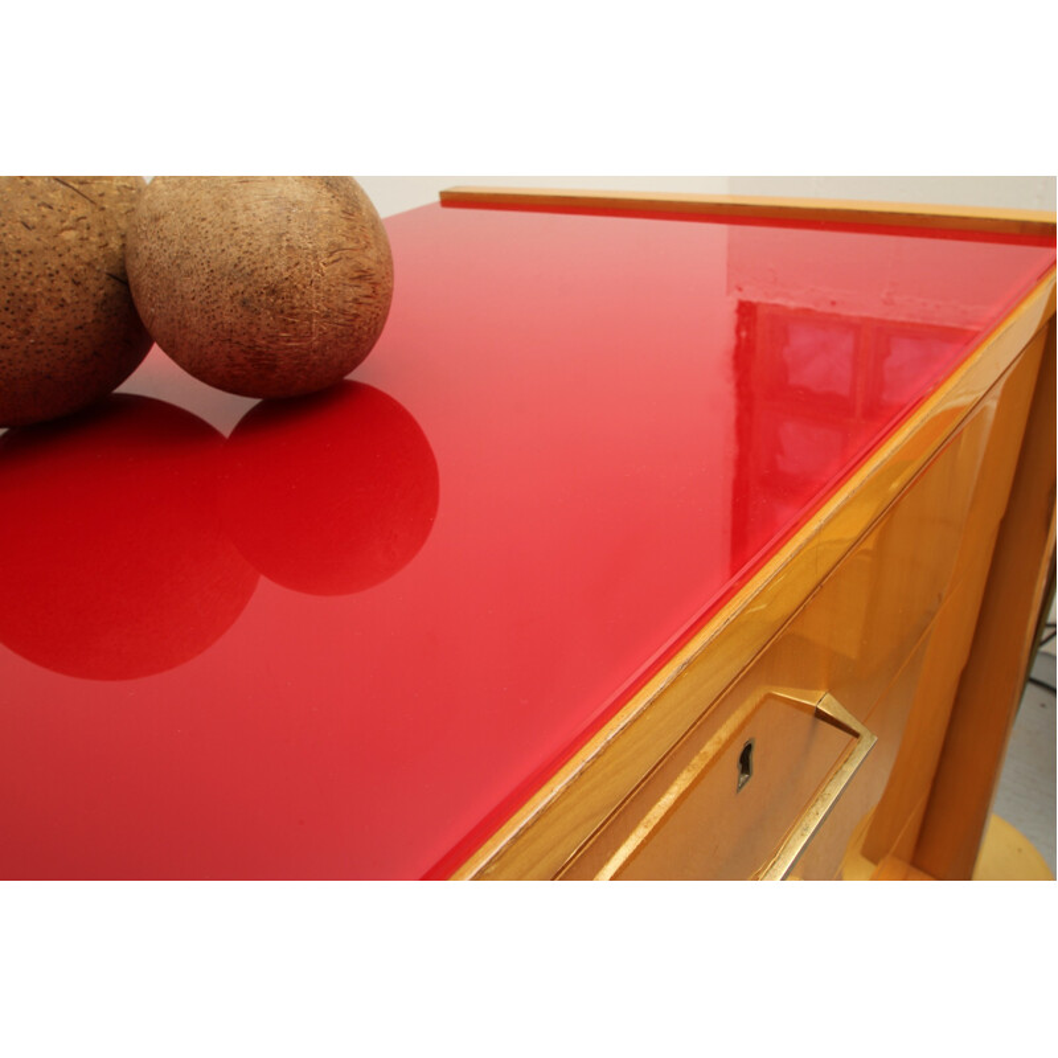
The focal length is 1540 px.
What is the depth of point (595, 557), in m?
0.603
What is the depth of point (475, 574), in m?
0.598
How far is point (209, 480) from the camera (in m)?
0.677
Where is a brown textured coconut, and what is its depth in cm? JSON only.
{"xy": [261, 279], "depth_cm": 65.8}
